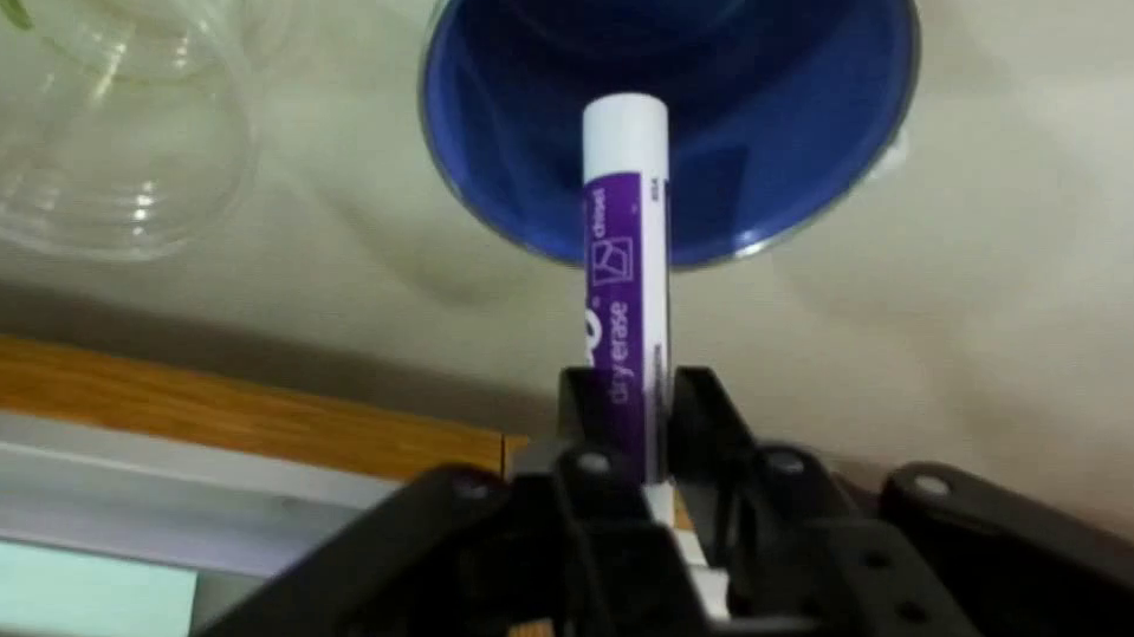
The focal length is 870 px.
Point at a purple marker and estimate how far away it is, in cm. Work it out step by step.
Pixel: (626, 121)
Endpoints: (587, 288), (668, 288)
Span in the image = 668 - 587 = 81 px
Physical span: about 1.5 cm
Depth = focal length * physical span / span in the image = 870 * 1.5 / 81 = 16.1 cm
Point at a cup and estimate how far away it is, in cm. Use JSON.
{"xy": [731, 8], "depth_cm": 23.6}
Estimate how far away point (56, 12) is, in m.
0.232
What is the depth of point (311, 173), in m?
0.295
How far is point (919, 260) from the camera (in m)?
0.315
